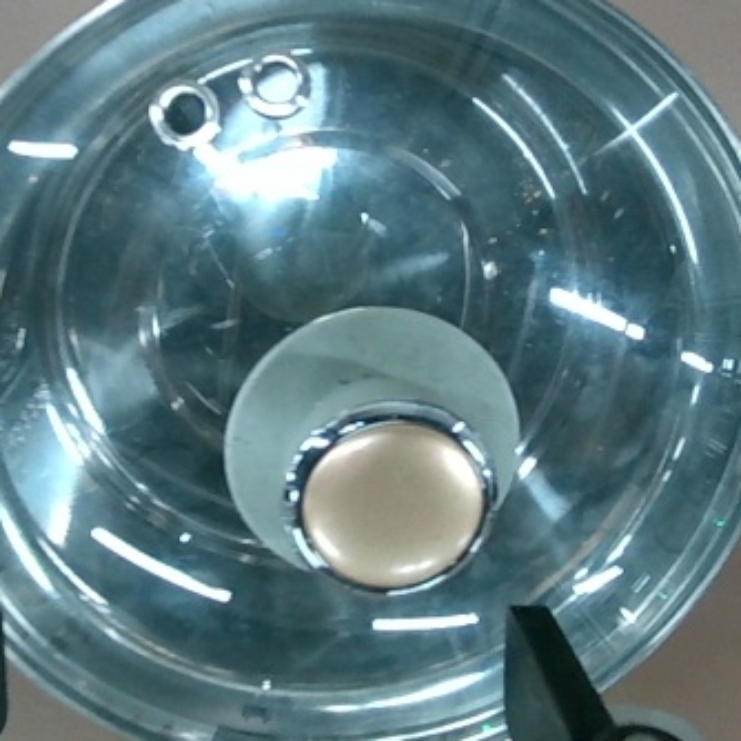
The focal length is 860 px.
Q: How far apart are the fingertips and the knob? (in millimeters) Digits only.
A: 36
